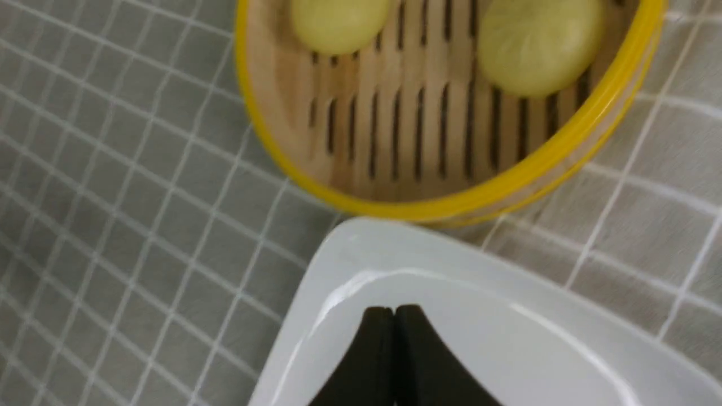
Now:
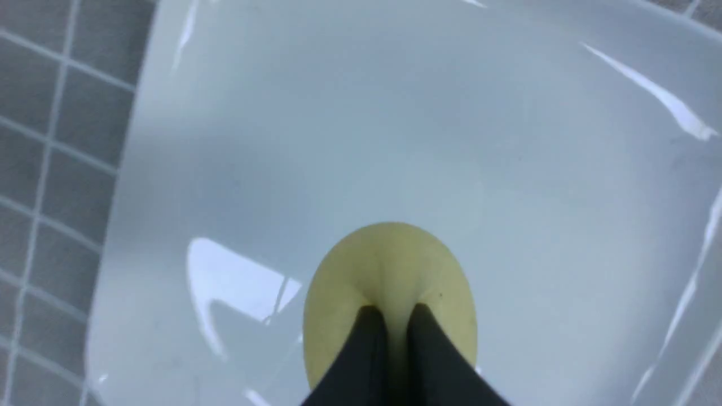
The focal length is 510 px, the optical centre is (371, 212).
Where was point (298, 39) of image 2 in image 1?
[399, 300]
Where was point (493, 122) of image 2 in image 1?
[531, 378]
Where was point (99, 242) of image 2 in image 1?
out of view
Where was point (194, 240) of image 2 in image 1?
out of view
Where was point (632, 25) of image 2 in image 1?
[623, 328]
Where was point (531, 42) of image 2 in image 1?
[556, 326]
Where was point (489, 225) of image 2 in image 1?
out of view
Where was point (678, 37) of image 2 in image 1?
[657, 342]
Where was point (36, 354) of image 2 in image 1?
out of view
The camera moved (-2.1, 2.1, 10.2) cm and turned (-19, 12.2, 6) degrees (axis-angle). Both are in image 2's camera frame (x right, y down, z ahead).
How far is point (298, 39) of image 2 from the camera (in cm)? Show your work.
Same point in image 1: (399, 300)
Lens distortion: small
With the camera's turn undone = (399, 300) rotated by (19, -12.2, -6) degrees = (289, 131)
Shift in y = 131 − 39 = 92 px
Pixels from centre = 131 − 212 = -81 px
Depth = (focal length × move down − pixels from centre × move ahead) ÷ shift = (510 × 2.1 − (-81) × 10.2) ÷ 92 = (1071 − (-826.2)) ÷ 92 = 1897.2 ÷ 92 = 20.6 cm
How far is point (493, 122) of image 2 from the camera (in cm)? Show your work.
Same point in image 1: (531, 378)
Lens distortion: small
With the camera's turn undone = (531, 378) rotated by (19, -12.2, -6) degrees = (419, 189)
Shift in x = 419 − 493 = -74 px
Pixels from centre = 419 − 371 = 48 px
Depth = (focal length × move right − pixels from centre × move ahead) ÷ shift = (510 × (-2.1) − 48 × 10.2) ÷ (-74) = (-1071 − 489.6) ÷ (-74) = -1560.6 ÷ (-74) = 21.1 cm
